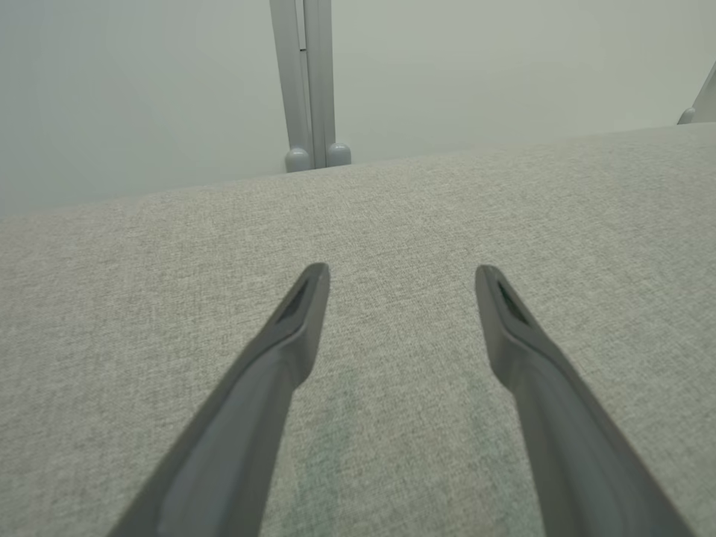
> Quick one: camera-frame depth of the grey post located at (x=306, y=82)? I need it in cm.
The grey post located at (x=306, y=82) sits about 53.7 cm away.
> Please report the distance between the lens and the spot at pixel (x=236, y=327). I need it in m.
0.154 m, roughly.
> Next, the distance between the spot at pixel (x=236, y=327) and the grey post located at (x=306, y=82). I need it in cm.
They're about 48.8 cm apart.
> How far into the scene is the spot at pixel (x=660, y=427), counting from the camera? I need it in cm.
I'd say 11.7 cm.
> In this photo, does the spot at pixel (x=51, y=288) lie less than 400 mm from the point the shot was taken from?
yes
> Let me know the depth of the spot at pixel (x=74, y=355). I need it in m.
It's about 0.146 m away.
